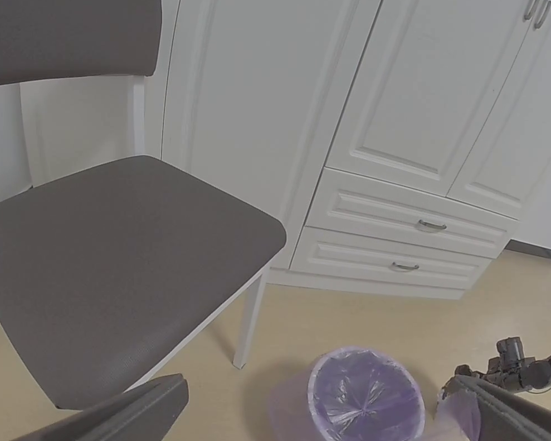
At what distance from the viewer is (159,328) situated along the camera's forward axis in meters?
0.27

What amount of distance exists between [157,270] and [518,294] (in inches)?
69.66

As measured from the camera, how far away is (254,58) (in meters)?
0.58

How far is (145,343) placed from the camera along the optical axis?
25.1cm

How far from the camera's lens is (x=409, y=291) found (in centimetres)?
101.7

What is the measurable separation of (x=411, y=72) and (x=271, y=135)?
1.199ft

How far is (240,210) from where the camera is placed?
1.573 ft

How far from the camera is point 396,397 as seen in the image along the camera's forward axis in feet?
1.57

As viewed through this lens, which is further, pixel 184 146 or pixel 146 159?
pixel 184 146

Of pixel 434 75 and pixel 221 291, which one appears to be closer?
pixel 221 291

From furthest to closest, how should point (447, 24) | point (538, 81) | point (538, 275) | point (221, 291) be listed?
1. point (538, 275)
2. point (538, 81)
3. point (447, 24)
4. point (221, 291)

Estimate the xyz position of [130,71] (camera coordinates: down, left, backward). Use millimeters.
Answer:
(-270, 269, -475)

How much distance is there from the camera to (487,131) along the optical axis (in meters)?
0.66

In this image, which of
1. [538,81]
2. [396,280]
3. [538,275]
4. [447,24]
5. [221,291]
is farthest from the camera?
[538,275]

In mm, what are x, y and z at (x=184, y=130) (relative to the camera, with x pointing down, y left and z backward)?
(-211, 214, -659)

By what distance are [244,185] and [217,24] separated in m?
0.38

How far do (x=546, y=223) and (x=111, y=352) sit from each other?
2.49 m

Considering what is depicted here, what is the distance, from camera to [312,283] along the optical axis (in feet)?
3.15

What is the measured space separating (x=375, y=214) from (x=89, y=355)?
0.76 m

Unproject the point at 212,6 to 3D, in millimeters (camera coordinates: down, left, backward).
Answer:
(-433, 138, -513)

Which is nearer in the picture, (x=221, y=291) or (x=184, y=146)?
(x=221, y=291)

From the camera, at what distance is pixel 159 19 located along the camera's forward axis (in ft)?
1.54

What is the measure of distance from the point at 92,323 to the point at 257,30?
586mm
